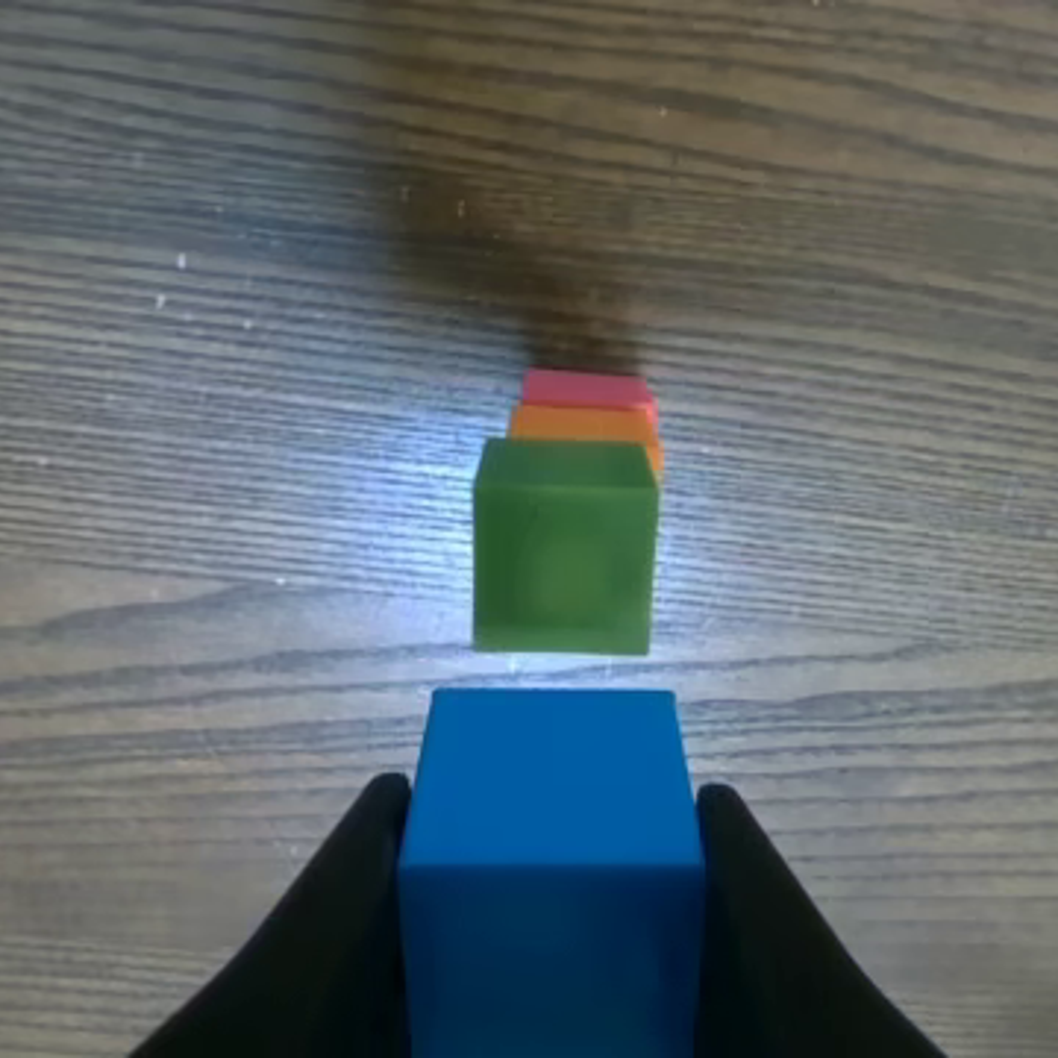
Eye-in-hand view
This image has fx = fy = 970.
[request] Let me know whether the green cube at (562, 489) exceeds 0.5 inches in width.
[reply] yes
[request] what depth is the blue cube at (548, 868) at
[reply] ~7.6 centimeters
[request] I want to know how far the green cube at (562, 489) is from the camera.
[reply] ~14.5 centimeters
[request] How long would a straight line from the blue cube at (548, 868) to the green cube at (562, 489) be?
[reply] ~7.6 centimeters
